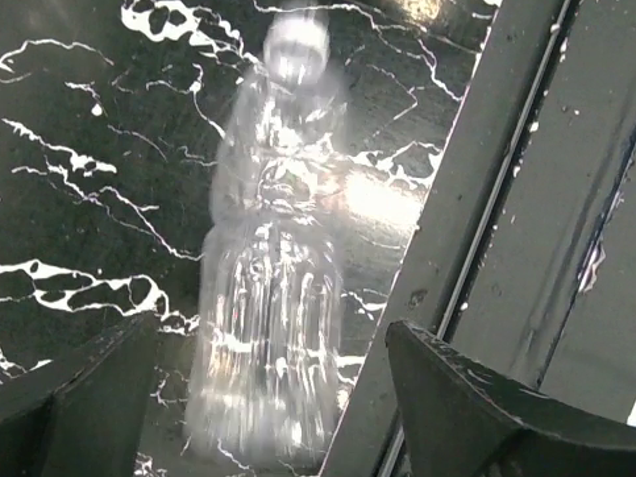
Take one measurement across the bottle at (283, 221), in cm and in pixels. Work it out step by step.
Real size ≈ 27.4 cm
Edge pixels: (256, 466), (308, 1)
Size in pixels = √((308 − 256)² + (466 − 1)²) = 468 px
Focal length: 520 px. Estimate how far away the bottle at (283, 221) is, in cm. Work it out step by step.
Distance from the camera = focal length × real size / size in pixels = 520 × 27.4 / 468 = 30.4 cm
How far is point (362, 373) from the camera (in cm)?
30.9
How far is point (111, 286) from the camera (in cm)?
29.7
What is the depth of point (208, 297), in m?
0.300
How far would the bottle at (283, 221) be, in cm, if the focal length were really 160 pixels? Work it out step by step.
Distance from the camera = focal length × real size / size in pixels = 160 × 27.4 / 468 = 9.4 cm
